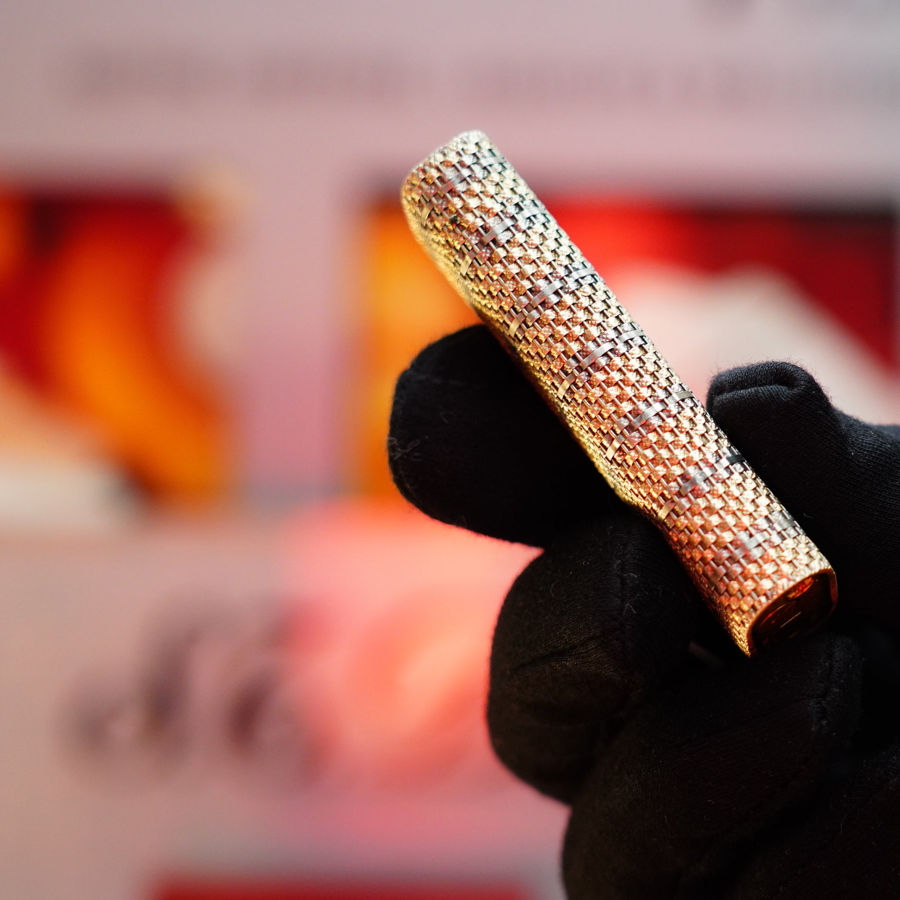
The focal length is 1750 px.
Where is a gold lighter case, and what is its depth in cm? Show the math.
Position in the image: (615, 391)
Endpoints: (426, 157), (804, 630)
Apparent size = sqrt((804 - 426)^2 + (630 - 157)^2) = 605 px
Actual size: about 6.2 cm
Distance = focal length * actual size / apparent size = 1750 * 6.2 / 605 = 17.9 cm
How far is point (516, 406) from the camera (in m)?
0.193
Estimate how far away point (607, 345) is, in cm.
17.9
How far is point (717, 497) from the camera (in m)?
0.178
